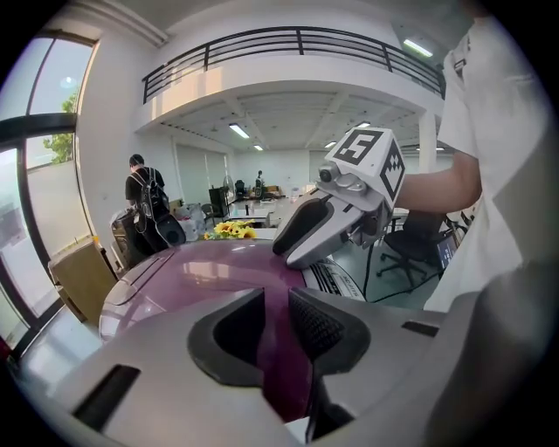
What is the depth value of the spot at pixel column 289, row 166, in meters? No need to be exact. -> Seen from the camera, the spot at pixel column 289, row 166 lies at a depth of 5.5 m.
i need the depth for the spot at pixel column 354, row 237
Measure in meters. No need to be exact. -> Measured from the camera, the spot at pixel column 354, row 237 is 0.2 m away.
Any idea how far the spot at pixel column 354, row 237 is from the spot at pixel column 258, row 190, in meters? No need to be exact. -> The spot at pixel column 354, row 237 and the spot at pixel column 258, row 190 are 6.0 m apart.
